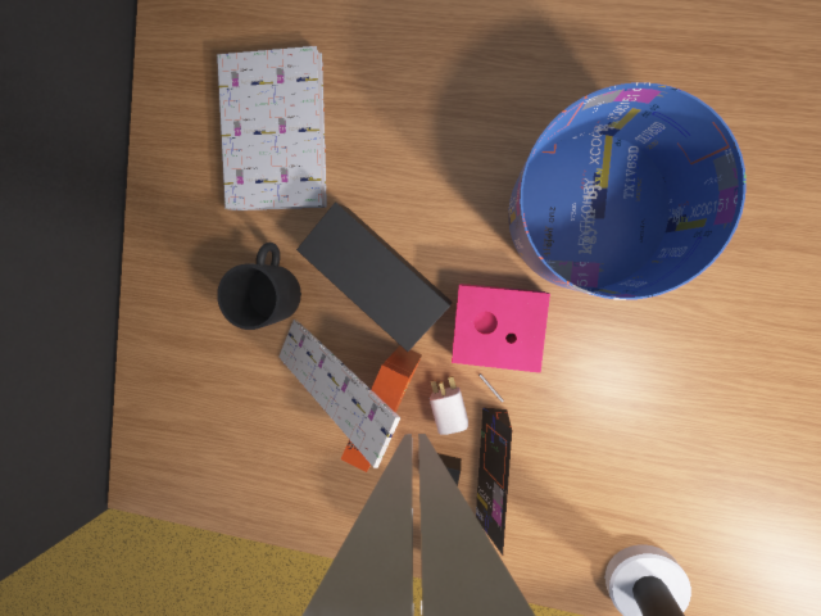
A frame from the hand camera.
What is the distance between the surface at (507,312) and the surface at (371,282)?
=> 15.4 centimeters
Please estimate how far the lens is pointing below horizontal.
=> 80 degrees
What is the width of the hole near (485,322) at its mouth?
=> 2.6 centimeters
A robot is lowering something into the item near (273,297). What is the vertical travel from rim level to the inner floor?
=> 6.4 centimeters
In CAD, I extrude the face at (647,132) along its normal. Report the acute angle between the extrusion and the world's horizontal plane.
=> 0 degrees
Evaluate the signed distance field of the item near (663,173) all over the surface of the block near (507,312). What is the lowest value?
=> 1.2 centimeters
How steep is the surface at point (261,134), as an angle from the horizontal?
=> 0 degrees
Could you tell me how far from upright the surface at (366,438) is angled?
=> 50 degrees
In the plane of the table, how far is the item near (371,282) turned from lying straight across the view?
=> 42 degrees
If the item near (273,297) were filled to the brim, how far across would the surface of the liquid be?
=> 6.7 centimeters
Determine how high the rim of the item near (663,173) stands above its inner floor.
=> 13.4 centimeters
